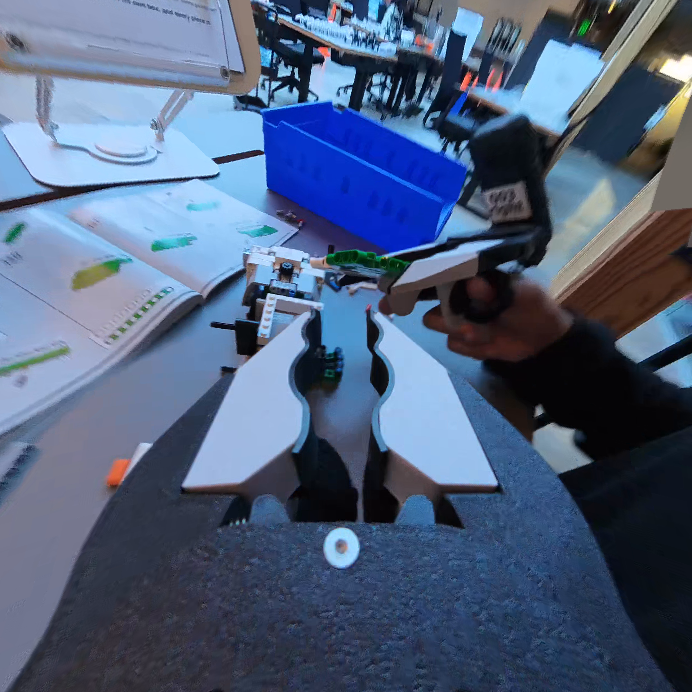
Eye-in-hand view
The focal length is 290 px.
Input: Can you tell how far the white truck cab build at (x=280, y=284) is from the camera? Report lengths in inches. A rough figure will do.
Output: 10 in
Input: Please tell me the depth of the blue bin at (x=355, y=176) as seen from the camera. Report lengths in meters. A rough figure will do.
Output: 0.39 m
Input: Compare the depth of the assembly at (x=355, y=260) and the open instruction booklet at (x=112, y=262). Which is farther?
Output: the open instruction booklet
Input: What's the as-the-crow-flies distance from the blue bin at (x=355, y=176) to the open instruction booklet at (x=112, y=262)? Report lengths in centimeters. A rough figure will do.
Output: 30 cm
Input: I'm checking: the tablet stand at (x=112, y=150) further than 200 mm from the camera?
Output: yes
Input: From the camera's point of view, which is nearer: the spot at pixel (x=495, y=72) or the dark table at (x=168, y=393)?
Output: the dark table at (x=168, y=393)
